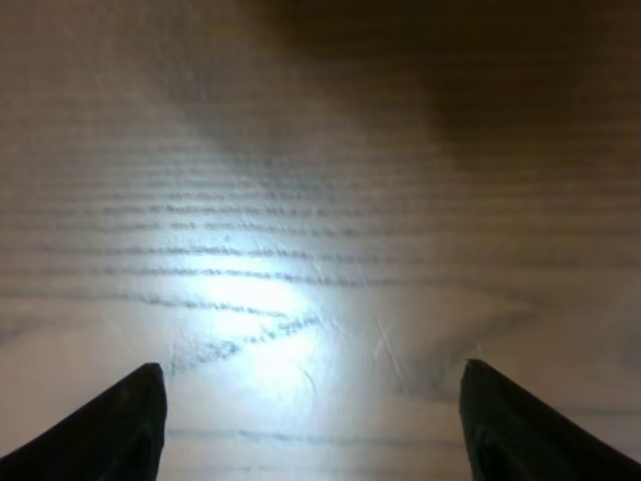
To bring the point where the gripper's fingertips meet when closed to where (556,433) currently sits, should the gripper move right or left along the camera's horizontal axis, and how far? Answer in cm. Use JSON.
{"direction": "right", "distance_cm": 3.9}

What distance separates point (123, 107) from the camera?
135 millimetres

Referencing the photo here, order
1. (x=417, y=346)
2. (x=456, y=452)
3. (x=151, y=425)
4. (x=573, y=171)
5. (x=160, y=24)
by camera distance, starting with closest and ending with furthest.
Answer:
(x=151, y=425), (x=160, y=24), (x=573, y=171), (x=417, y=346), (x=456, y=452)

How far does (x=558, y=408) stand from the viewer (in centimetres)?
18.7

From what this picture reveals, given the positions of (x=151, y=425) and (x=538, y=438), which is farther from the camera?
(x=151, y=425)

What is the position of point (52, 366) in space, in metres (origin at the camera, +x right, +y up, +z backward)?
(-0.108, -0.051, -0.172)

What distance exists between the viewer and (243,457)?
193 mm

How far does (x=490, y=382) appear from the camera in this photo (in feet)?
0.278

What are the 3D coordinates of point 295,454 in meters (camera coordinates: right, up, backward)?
(-0.011, -0.096, -0.193)

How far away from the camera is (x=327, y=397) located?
0.595ft

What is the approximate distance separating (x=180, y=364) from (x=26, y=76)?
11.5cm

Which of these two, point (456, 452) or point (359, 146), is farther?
point (456, 452)

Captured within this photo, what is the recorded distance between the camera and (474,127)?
0.141 metres

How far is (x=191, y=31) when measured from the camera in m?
0.128

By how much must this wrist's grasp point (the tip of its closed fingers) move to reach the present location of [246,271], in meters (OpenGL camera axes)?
(-0.025, 0.023, -0.063)

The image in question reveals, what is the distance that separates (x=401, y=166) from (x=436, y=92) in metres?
0.025

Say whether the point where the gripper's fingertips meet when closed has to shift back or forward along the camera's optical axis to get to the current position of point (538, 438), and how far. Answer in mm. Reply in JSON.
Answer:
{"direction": "back", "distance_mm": 29}

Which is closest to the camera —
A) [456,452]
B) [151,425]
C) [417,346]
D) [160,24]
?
[151,425]

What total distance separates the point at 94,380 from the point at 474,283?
0.513ft

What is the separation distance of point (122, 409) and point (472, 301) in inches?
5.10

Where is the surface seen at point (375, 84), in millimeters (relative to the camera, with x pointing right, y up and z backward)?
(17, 49, -135)

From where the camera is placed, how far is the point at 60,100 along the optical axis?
0.439 ft

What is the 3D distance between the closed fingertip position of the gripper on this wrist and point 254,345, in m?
0.079

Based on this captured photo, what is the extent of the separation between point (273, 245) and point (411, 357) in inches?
2.87

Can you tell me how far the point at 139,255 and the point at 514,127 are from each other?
136 mm

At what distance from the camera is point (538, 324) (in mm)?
171

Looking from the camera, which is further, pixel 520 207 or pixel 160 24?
pixel 520 207
